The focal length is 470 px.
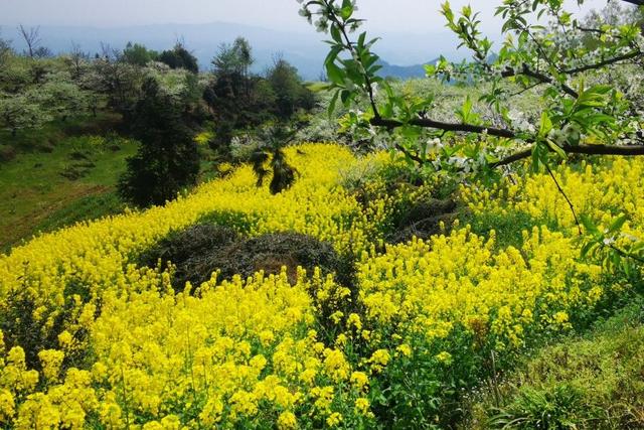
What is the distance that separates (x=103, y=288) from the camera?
12.0 meters

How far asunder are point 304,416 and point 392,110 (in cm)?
363

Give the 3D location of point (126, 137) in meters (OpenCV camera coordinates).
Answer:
(-20.11, -7.96, 48.31)

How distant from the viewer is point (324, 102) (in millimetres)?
40969

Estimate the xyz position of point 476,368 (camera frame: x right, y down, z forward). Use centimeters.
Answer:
(191, 189, 580)

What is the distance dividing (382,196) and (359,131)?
47.3 feet

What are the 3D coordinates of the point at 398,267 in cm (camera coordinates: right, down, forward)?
(146, 99, 891)

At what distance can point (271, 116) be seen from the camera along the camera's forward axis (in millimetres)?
47031

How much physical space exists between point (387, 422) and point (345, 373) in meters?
1.05

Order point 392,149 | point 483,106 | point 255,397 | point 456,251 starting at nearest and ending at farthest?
point 392,149
point 255,397
point 456,251
point 483,106

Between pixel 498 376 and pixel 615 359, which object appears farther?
pixel 498 376

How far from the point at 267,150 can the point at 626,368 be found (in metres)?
22.2

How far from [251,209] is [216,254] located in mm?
4540

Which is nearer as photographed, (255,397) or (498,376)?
(255,397)

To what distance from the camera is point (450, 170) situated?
258cm

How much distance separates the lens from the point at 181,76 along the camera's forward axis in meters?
58.9

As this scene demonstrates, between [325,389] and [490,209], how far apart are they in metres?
8.86

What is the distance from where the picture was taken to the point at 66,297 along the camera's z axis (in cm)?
1180

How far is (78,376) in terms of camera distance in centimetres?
437

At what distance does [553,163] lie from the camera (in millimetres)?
2824

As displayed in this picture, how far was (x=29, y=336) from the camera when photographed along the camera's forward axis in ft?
24.2

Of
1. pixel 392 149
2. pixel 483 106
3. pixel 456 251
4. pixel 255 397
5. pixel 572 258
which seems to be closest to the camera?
pixel 392 149
